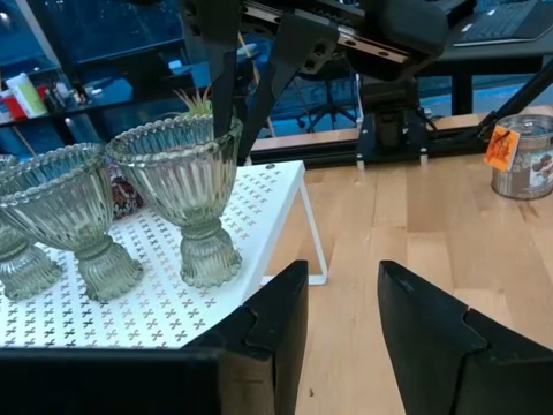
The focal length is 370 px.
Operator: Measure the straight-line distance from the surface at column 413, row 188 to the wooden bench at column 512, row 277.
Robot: roughly 8.8 in
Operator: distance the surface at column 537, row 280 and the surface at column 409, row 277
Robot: roughly 14.4 in
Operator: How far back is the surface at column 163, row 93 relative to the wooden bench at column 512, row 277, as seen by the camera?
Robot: roughly 74.6 in
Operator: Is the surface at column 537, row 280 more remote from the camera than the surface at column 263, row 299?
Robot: yep
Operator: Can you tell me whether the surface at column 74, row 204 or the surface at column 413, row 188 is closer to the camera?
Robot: the surface at column 74, row 204
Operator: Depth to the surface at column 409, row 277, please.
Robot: roughly 3.5 in
